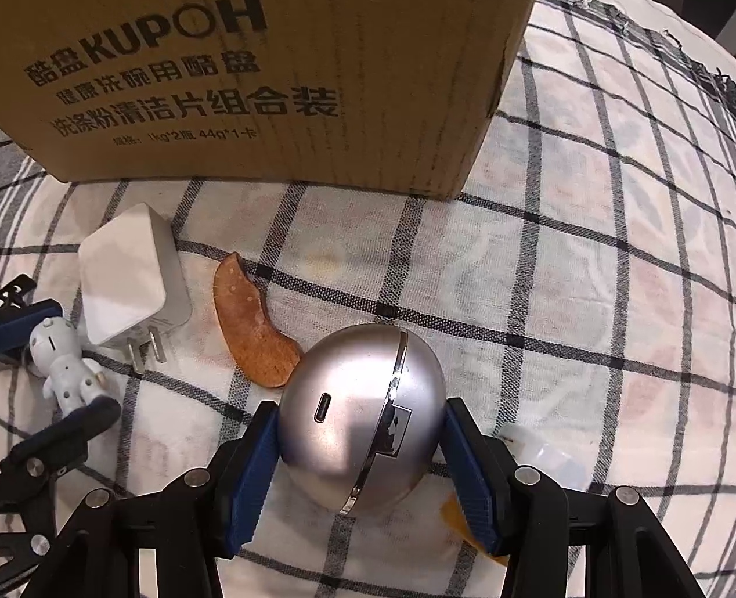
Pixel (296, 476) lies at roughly 100 millimetres from the camera.
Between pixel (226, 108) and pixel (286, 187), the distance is 55 millimetres.
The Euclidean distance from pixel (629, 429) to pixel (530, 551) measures 116 millimetres.
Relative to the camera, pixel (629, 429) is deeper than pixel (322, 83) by 36 millimetres.
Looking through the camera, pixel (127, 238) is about 125 millimetres away.
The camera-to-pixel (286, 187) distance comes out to 152 millimetres.
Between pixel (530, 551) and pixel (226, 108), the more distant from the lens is pixel (226, 108).
